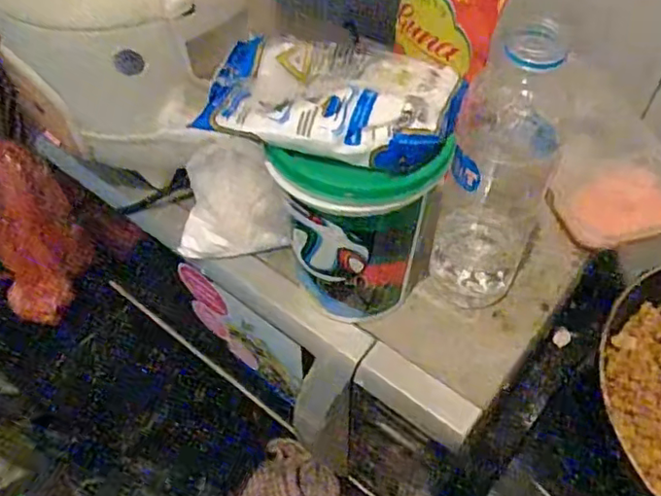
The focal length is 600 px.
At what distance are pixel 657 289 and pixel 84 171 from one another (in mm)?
524

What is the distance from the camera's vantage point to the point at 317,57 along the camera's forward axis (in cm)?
35.1

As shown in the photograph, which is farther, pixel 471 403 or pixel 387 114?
pixel 471 403

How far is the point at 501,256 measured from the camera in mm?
455

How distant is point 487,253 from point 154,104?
268 mm

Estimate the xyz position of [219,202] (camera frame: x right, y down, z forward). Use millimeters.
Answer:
(-84, -34, 451)

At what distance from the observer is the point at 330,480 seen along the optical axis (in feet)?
1.98

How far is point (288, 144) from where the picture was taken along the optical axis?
12.30 inches

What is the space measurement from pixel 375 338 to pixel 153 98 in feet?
0.77

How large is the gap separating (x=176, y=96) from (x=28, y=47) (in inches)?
3.76

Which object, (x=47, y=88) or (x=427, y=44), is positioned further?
(x=427, y=44)

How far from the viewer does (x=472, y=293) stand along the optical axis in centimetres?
45.3

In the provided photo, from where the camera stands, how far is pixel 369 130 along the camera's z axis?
0.31 m

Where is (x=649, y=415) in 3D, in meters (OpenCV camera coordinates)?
(0.267, 0.140, 0.501)

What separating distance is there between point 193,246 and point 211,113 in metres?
0.16

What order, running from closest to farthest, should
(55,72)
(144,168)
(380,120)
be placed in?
(380,120), (55,72), (144,168)

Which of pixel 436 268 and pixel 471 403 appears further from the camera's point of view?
pixel 436 268

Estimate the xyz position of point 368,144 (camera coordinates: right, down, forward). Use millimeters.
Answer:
(20, -53, 308)

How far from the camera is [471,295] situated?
0.45 meters

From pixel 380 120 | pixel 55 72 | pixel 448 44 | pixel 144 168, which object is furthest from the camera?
pixel 144 168

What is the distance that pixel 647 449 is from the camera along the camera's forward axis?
49.2 centimetres

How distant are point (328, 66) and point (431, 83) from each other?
0.203ft

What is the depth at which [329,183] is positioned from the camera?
327 millimetres
